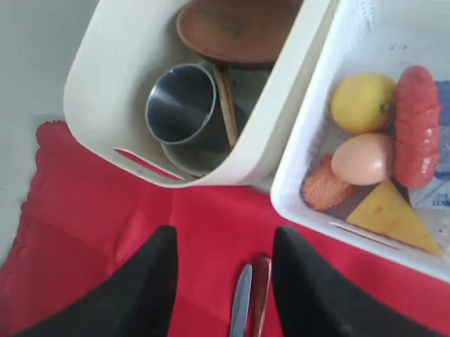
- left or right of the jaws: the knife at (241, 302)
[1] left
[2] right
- [2]
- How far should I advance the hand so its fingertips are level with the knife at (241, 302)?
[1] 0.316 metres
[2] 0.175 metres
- [2]
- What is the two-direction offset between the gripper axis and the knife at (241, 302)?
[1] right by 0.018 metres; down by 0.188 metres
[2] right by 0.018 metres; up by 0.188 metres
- [1]
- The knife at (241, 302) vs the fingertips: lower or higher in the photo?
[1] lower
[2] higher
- [1]
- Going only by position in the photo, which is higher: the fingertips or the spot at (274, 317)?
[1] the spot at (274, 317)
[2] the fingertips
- [2]
